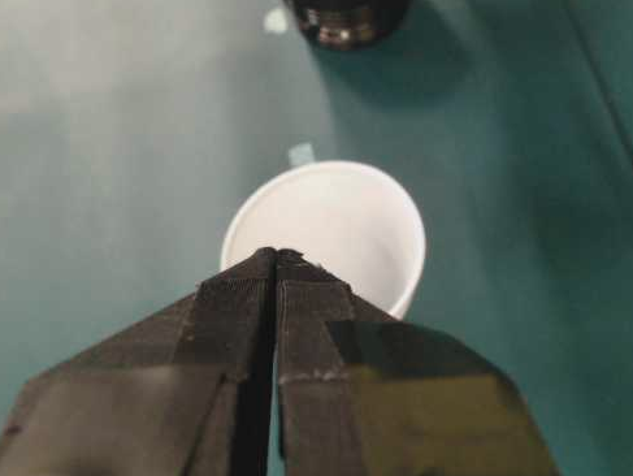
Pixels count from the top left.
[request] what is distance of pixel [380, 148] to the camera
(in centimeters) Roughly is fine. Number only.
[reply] 41
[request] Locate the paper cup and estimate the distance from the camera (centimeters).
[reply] [325, 232], 36 cm
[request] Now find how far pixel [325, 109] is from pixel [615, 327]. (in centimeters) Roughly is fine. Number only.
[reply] 18
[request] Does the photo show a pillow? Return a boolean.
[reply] false
